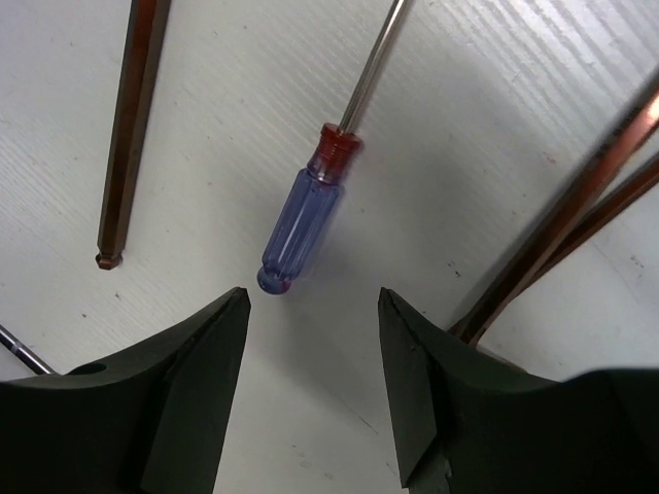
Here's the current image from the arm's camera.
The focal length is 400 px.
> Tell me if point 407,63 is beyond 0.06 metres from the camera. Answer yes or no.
yes
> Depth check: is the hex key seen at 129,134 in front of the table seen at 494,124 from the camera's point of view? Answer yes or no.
no
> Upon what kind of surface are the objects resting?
A pale, scuffed flat surface
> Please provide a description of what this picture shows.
The picture shows a screwdriver with a blue and red handle lying on a pale, scuffed surface among several brownish metal bars, with two black gripper fingers at the lower edge.
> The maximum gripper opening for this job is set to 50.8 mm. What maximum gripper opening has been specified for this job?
The specified maximum gripper opening is 50.8 mm.
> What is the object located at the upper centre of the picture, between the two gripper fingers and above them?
It is a screwdriver with a translucent blue and red handle and a metal shaft.
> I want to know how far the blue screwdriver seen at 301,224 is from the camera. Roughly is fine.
0.15 metres
